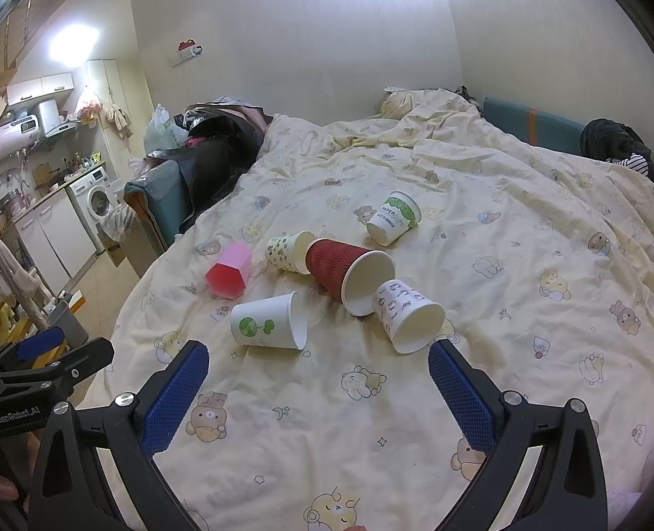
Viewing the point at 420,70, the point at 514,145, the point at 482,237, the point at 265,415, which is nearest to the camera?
the point at 265,415

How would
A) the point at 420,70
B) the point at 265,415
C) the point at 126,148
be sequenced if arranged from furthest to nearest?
the point at 126,148 → the point at 420,70 → the point at 265,415

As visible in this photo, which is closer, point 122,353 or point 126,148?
point 122,353

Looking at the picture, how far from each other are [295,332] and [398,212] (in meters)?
0.260

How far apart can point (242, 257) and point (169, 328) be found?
0.549 ft

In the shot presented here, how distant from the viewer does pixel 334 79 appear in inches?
51.28

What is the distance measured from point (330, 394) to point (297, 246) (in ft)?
0.723

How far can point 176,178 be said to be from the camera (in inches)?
23.68

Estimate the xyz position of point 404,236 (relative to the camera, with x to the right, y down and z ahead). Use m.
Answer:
(0.133, -0.050, 0.447)

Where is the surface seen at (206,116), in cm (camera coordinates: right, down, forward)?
(-56.5, -70.9, 103.6)

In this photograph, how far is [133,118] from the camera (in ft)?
7.439

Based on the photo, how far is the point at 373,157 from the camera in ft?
2.872

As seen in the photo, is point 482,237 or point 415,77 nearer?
point 482,237

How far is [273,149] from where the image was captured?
3.348 feet

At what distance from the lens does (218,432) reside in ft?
0.755

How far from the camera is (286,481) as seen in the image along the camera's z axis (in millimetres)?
184

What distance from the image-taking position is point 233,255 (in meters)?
0.418

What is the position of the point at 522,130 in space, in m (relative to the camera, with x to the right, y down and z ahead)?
(0.916, -0.624, 0.878)

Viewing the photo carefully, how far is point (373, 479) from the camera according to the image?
178 millimetres

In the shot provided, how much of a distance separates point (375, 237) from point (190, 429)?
39.6 cm

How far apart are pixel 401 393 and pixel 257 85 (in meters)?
1.665

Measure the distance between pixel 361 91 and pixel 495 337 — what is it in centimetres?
155.7
